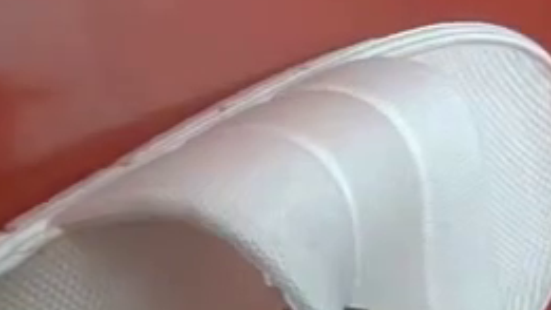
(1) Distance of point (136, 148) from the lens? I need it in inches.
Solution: 6.0 inches
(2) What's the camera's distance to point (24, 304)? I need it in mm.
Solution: 129 millimetres
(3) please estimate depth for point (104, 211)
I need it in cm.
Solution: 12.3 centimetres
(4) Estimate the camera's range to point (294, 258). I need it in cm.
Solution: 10.4 centimetres
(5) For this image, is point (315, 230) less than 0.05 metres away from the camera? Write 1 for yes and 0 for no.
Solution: 0
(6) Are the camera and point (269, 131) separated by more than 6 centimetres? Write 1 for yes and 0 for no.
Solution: 1
